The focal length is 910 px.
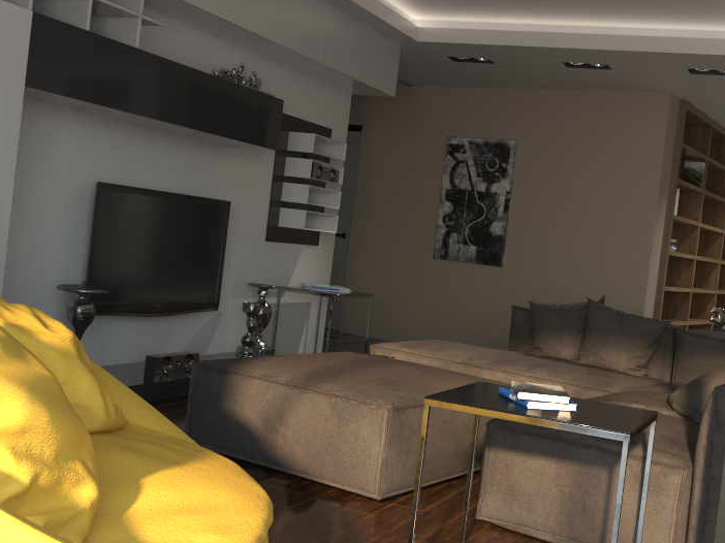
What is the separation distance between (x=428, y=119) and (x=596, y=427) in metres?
6.69

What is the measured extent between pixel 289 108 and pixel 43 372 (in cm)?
501

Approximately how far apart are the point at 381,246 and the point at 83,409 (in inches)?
269

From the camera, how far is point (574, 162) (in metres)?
7.83

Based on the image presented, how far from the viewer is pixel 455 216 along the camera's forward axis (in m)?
8.52

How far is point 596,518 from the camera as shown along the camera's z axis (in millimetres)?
2965

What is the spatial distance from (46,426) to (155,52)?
4.07 m

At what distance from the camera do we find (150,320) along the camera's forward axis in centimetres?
562

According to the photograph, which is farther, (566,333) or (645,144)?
(645,144)

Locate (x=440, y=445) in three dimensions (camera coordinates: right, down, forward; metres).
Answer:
(0.31, 0.70, 3.66)

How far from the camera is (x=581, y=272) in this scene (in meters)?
7.75

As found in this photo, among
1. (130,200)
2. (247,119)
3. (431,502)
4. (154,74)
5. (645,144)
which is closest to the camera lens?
(431,502)

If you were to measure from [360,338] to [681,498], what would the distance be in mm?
6226

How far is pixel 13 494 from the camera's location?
5.12ft

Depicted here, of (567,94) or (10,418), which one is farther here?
(567,94)

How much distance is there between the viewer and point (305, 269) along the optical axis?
7.05 m

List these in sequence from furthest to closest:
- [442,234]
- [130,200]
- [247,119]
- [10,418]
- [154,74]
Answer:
[442,234] → [247,119] → [130,200] → [154,74] → [10,418]

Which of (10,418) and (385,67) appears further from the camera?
(385,67)

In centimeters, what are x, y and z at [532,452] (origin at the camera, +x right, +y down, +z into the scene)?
(59, 64, 314)

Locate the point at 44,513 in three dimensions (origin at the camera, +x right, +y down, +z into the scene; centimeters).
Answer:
(-52, 40, 162)

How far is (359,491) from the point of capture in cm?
348

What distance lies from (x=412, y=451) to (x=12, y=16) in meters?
2.45

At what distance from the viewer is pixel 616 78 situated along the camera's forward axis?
23.4ft
